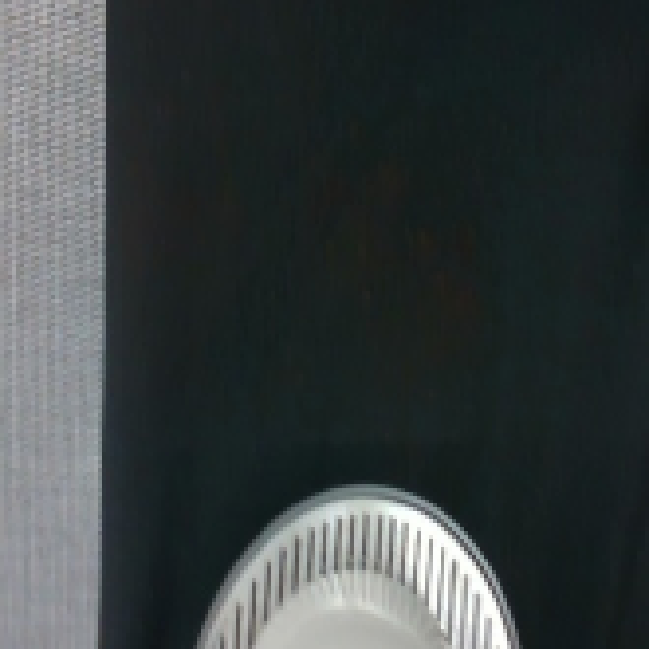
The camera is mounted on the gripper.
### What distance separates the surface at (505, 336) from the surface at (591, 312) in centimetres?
4.2

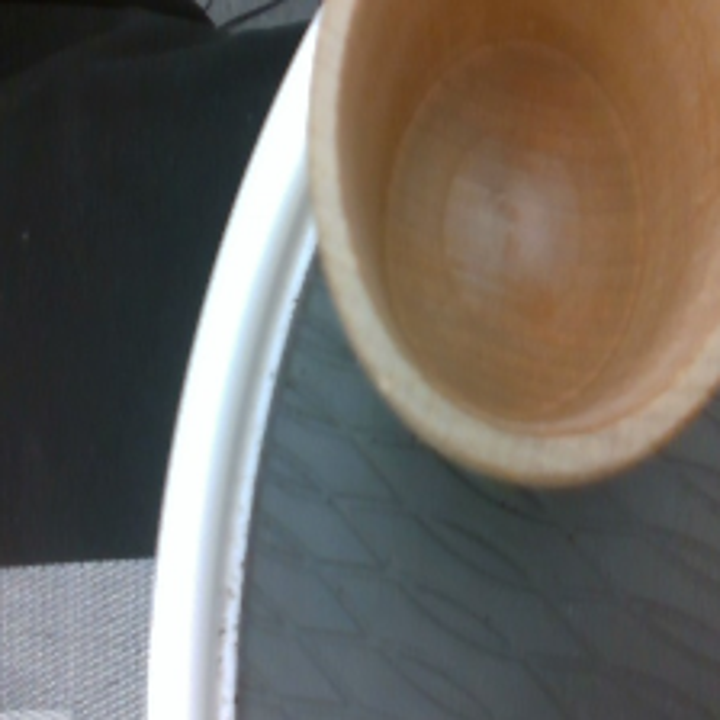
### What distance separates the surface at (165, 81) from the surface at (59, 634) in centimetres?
17.4

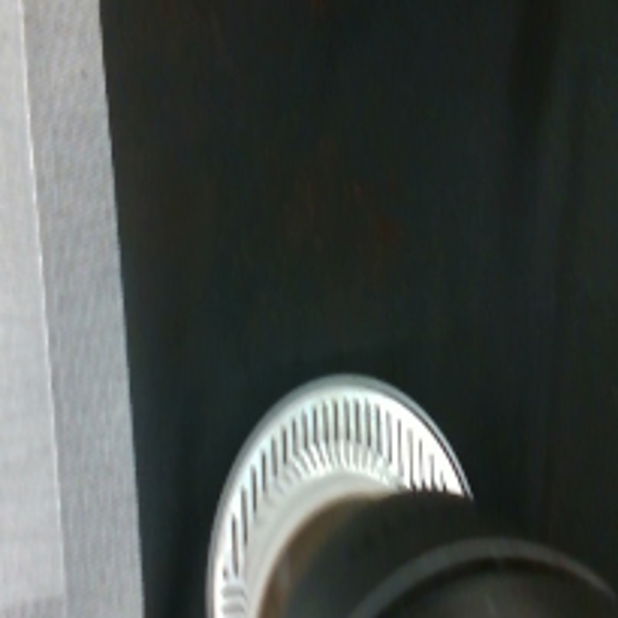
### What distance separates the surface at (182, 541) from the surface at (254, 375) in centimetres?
7.3

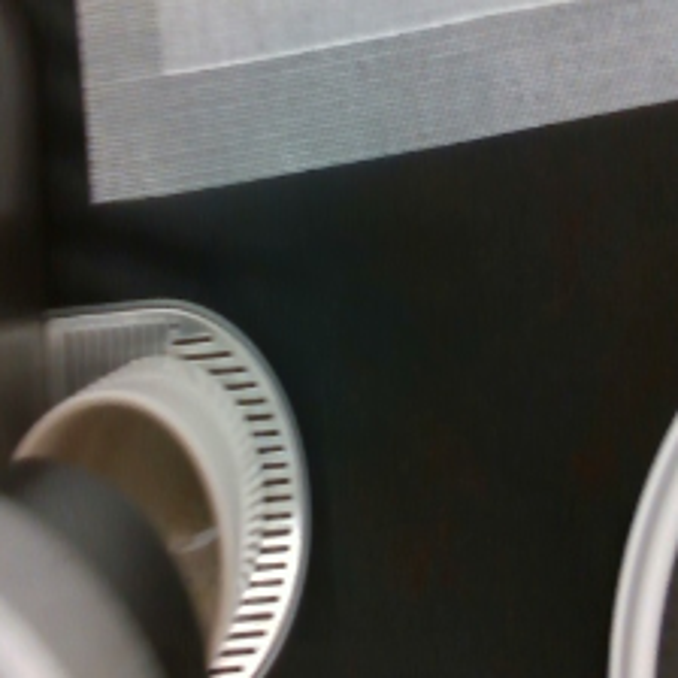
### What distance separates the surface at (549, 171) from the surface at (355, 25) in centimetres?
11.6

